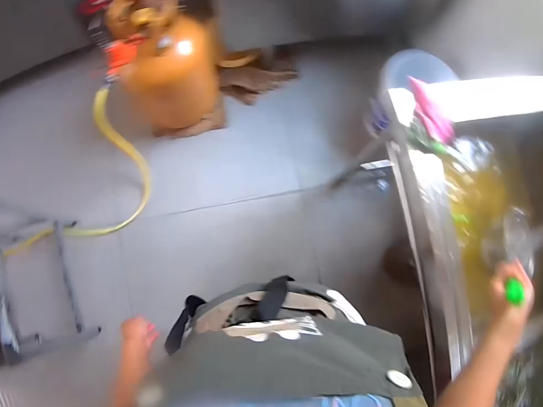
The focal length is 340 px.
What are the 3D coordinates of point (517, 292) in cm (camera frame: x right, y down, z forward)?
(32.0, 12.4, 34.8)

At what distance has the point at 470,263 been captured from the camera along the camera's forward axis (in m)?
0.681

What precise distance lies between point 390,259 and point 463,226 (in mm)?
563

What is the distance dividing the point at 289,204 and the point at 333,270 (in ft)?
1.046

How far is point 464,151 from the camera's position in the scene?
763 mm

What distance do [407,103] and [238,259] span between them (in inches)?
35.65

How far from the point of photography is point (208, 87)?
1217 mm

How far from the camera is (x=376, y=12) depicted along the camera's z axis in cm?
145.4

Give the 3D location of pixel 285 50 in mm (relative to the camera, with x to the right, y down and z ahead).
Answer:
(56, -667, 1372)

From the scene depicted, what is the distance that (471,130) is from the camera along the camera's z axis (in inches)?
29.56

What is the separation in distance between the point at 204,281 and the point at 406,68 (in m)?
1.114

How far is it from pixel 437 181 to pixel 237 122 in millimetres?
947

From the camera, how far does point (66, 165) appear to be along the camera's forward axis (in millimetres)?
1244

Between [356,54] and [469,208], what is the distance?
121.5cm

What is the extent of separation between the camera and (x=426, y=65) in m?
1.068

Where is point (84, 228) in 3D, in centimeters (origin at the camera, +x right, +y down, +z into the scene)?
(-79.0, 11.6, 127.7)

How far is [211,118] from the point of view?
1.312 m

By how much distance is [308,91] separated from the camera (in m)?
1.459
